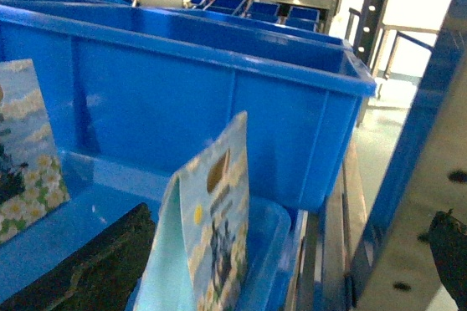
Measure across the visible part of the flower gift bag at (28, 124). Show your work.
Real size ≈ 16.0 cm
Opposite edges: (28, 60), (28, 226)
Size in the image = 226 - 60 = 166 px
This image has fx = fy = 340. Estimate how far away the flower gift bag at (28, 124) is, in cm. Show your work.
Depth = focal length × real size / size in the image = 340 × 16.0 / 166 = 32.8 cm
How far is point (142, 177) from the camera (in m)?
0.40
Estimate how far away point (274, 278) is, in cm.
30.0
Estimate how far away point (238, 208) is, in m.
0.27
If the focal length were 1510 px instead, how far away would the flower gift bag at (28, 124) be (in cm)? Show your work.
Depth = focal length × real size / size in the image = 1510 × 16.0 / 166 = 145.5 cm
